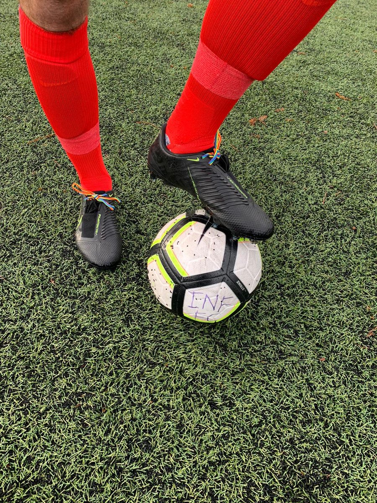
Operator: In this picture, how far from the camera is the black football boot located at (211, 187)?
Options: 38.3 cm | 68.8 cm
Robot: 68.8 cm
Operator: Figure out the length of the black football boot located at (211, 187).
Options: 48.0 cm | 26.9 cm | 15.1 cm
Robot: 26.9 cm
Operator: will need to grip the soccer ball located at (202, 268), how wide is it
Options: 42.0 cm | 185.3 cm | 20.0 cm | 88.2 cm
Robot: 20.0 cm
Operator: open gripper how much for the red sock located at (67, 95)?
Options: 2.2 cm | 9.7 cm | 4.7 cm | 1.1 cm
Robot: 9.7 cm
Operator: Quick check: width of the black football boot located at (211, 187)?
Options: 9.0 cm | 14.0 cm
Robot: 9.0 cm
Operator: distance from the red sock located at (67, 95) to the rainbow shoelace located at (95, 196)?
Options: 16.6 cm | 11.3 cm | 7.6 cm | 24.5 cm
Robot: 24.5 cm
